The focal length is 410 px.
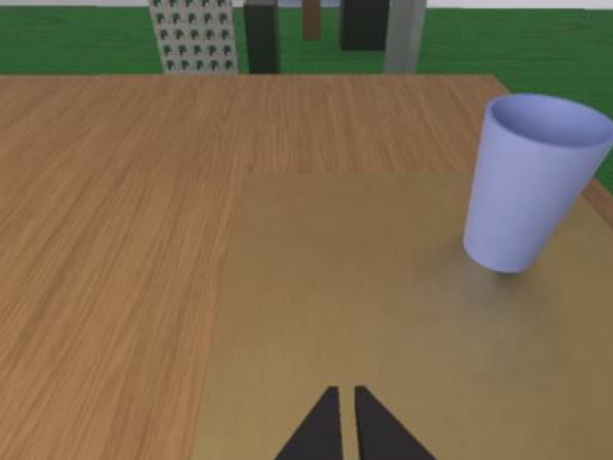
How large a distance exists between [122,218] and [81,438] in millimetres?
178

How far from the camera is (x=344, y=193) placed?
0.36 meters

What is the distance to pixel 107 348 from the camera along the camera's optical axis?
0.830 ft

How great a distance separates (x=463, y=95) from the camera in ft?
1.75

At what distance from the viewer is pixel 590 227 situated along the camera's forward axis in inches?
12.87

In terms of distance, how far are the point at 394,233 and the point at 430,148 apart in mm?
150

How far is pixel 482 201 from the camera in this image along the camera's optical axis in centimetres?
26.9

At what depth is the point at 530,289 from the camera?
0.28 m

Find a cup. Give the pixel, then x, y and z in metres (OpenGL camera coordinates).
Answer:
[530, 174], at (0.130, 0.032, -0.231)

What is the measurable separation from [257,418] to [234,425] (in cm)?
1.2

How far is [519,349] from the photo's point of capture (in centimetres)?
24.5

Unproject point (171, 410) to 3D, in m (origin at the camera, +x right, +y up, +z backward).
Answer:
(-0.071, -0.095, -0.224)

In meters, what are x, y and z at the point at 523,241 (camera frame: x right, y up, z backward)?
(0.144, -0.007, -0.267)

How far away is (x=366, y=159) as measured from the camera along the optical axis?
0.41 meters
